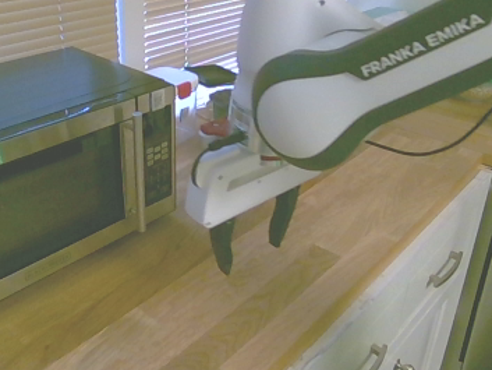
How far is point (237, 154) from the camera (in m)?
0.581
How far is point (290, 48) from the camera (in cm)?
51.7
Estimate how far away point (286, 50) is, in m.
0.518
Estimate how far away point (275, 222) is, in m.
0.702
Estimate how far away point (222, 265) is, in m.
0.663
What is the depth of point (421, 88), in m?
0.374
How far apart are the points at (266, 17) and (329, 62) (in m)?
0.122
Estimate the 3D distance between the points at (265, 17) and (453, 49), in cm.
19.1
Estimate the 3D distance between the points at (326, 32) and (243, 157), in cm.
15.1
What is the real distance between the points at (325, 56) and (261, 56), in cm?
12.1
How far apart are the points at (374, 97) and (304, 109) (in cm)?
5.0
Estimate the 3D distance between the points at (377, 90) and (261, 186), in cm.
24.5
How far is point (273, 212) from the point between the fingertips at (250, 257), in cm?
6.3
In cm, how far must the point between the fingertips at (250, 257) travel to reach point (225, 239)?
8.7
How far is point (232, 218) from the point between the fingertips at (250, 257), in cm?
10.5
